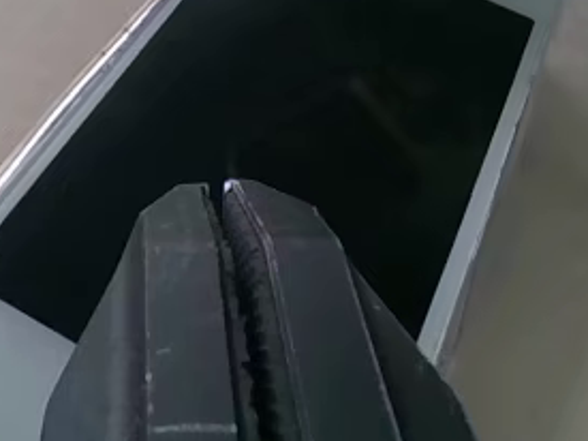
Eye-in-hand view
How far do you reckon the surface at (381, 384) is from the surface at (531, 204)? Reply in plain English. The distance from the surface at (381, 384) to the surface at (531, 204) is 8.1 cm.
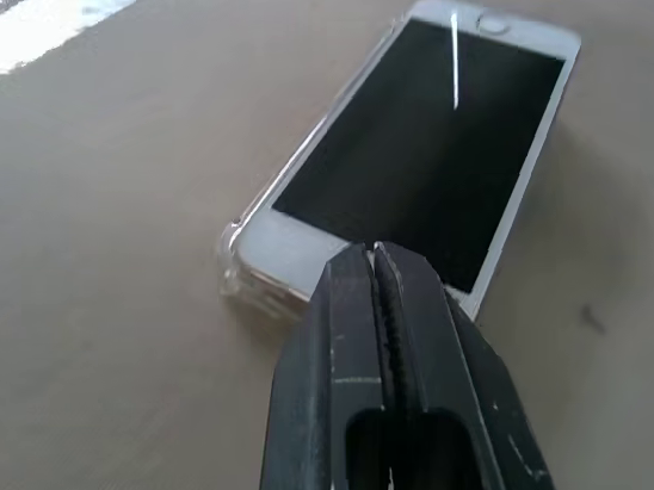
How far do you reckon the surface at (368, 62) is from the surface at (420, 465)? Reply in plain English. The distance from the surface at (368, 62) to the surface at (420, 465) is 11.5 cm.
